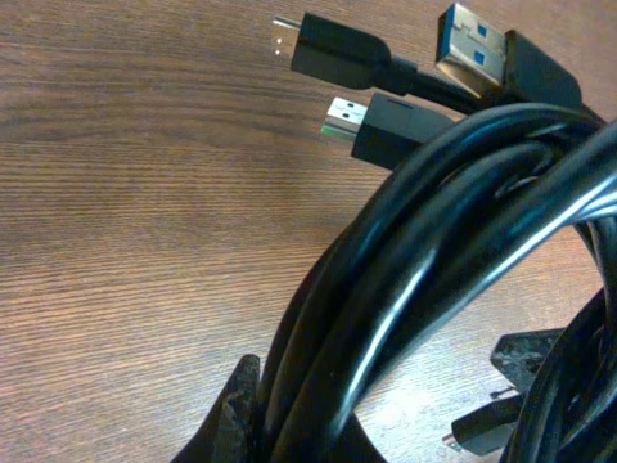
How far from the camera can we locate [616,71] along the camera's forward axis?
0.457 meters

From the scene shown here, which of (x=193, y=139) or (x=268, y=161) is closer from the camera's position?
(x=193, y=139)

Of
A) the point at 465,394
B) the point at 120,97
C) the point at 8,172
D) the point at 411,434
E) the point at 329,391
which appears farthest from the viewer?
the point at 465,394

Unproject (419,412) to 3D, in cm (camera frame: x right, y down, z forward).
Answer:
(7.6, 12.4, 28.9)

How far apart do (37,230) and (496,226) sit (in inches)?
6.72

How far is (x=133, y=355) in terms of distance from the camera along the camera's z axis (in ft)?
0.608

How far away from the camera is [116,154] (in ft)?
0.595

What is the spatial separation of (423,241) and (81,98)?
16.7 cm

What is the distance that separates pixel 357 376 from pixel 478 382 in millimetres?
305

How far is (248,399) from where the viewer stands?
0.075m

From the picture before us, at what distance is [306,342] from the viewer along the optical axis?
69 millimetres

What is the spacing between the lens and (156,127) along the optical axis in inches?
7.52

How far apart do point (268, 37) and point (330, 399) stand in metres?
0.208

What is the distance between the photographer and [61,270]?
0.170m

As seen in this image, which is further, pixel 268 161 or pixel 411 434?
pixel 411 434

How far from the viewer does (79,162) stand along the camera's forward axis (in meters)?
0.173

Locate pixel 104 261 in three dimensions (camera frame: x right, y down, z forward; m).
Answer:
(-0.089, 0.013, 0.179)

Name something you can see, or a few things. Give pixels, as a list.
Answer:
- strands [433, 259]
